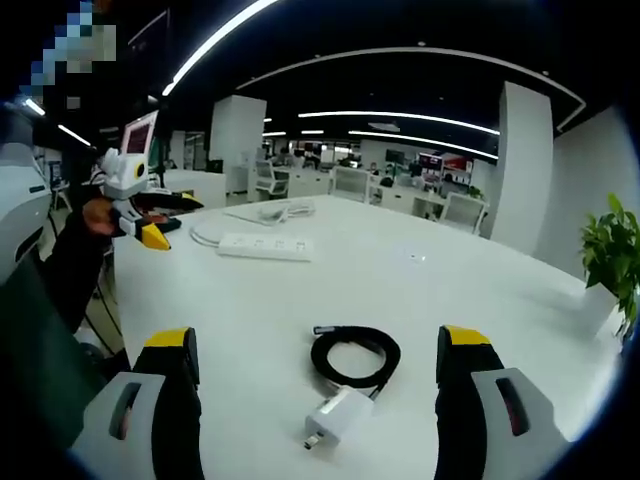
Is the charger at (338, 417) nearer to the point the photo was taken from than the power strip at (264, 246)? Answer in JSON.
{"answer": true}
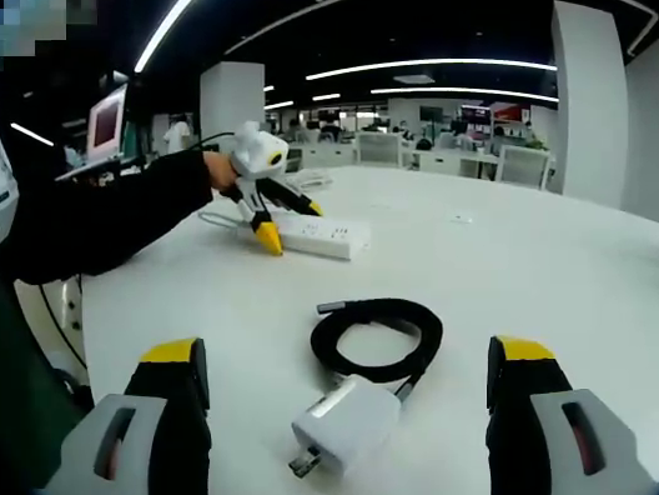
Is the white counter at (551, 291) nearer to the point the photo was taken from than the charger at (345, 420)? Answer in JSON.
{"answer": false}
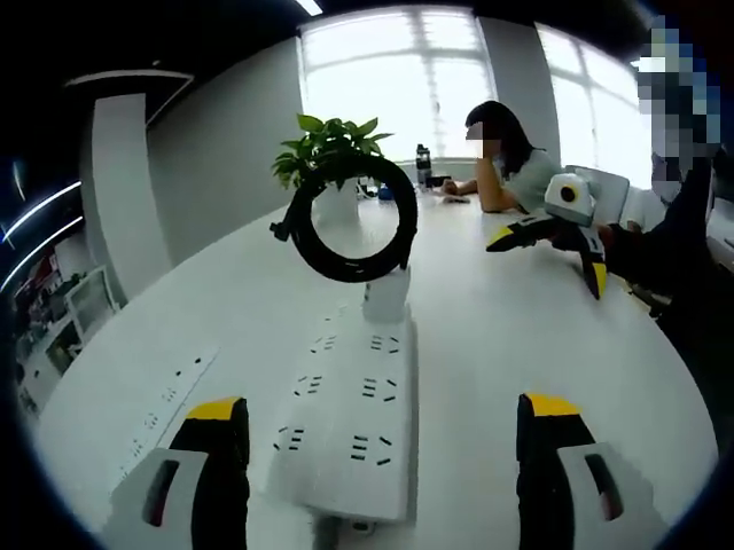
Is the white plastic power strip at (350, 418) nearer to the point the photo was taken from than the seated person at (510, 160)? Answer in JSON.
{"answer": true}
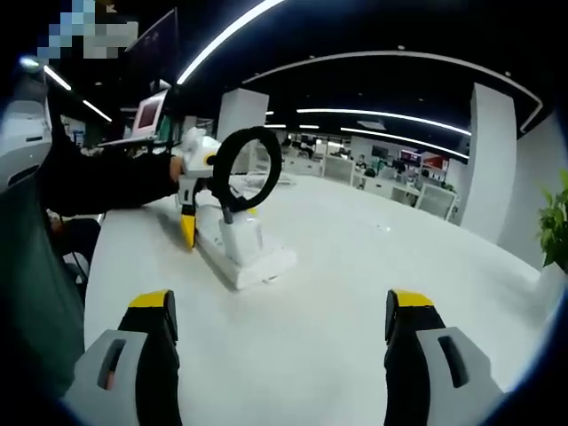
Is the strip at (240, 257) nearer to the point the photo was taken from than the point at (203, 314)? Answer in JSON.
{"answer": false}
